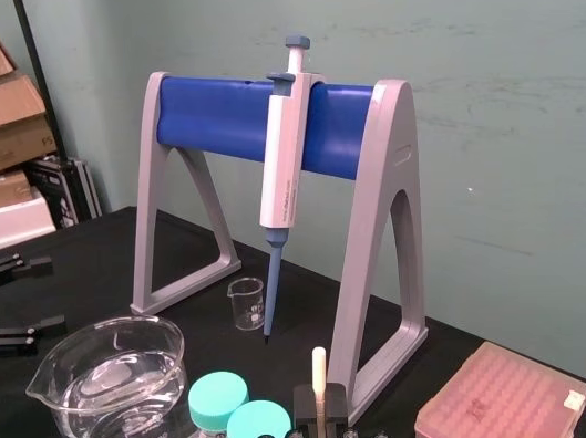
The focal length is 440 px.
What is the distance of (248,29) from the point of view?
2.986 ft

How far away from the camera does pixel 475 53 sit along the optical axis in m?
0.632

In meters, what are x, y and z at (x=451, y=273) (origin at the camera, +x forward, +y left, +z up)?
(0.777, -0.284, -0.099)

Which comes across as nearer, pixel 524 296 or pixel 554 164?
pixel 554 164

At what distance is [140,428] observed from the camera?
264 millimetres

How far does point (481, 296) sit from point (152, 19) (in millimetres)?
1005

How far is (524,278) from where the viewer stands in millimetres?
690

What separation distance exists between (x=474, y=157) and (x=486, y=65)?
0.441 ft

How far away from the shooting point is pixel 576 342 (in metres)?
0.666

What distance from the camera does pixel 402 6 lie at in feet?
2.235

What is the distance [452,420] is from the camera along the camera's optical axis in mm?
301

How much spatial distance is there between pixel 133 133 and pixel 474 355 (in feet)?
4.186

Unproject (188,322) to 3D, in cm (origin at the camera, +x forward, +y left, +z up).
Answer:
(51.4, 12.4, -12.4)

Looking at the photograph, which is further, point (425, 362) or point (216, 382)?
point (425, 362)

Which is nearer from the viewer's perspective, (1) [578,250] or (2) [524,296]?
(1) [578,250]

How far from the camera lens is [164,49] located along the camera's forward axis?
1.126 metres

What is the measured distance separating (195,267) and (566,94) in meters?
0.560
